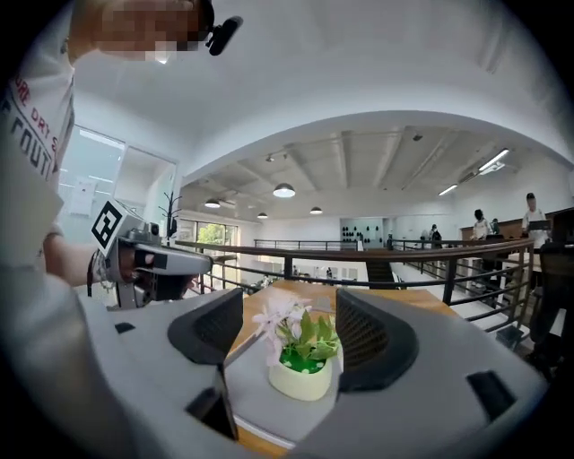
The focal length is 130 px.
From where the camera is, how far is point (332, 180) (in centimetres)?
571.4

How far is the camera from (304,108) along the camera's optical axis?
1.155 m

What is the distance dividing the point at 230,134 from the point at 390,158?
4475 mm

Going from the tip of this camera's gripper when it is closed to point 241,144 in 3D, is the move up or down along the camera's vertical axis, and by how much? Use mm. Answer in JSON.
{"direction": "up", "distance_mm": 1070}

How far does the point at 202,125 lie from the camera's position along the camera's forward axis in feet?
7.144

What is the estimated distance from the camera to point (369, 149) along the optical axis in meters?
3.433

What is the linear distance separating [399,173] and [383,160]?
3.766 ft

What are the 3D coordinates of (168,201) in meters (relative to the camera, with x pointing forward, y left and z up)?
(1.845, 2.028, 0.438)

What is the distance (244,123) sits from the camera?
1.551 meters

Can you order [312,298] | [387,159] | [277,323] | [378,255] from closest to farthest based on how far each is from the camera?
1. [277,323]
2. [312,298]
3. [378,255]
4. [387,159]

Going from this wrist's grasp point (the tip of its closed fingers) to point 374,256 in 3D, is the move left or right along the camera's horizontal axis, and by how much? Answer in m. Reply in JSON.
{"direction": "right", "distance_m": 0.609}

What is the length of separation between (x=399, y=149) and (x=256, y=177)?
5.241m

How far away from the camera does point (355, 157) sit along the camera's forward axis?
3.949 m

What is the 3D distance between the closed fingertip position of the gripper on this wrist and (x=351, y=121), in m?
1.521

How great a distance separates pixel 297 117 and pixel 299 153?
303.3cm

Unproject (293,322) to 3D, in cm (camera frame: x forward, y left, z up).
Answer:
(24.4, -1.3, -19.6)

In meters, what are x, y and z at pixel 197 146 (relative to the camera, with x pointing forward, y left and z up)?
(2.128, 1.748, 1.568)

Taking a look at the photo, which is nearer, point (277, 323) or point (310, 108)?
point (277, 323)

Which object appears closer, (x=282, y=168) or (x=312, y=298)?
(x=312, y=298)

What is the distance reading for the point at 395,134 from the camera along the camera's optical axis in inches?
100.68

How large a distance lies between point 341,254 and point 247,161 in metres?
4.516

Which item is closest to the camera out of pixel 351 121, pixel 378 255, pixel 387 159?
pixel 378 255

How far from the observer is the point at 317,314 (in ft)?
1.693

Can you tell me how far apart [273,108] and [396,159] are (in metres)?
4.359

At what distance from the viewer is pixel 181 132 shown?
6.324ft

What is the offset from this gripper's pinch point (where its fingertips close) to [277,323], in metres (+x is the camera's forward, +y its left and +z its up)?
(0.132, 0.013, -0.140)
